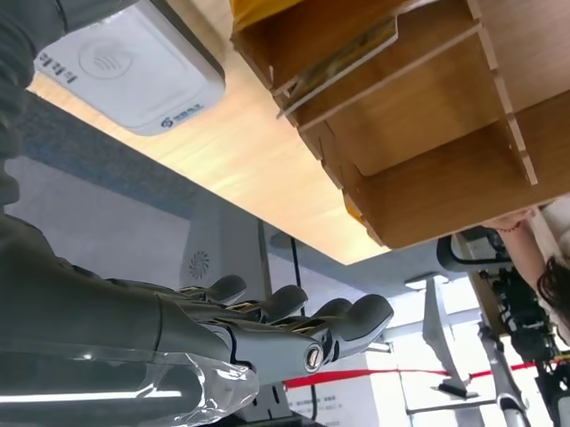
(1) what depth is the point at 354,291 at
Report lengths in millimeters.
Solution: Around 3699 millimeters.
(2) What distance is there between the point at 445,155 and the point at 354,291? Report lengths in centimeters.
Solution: Around 355.4 centimeters.
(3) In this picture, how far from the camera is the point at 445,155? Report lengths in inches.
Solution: Around 11.0 inches.
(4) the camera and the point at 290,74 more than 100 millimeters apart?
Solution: Yep.
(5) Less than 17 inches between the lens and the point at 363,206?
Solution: Yep.
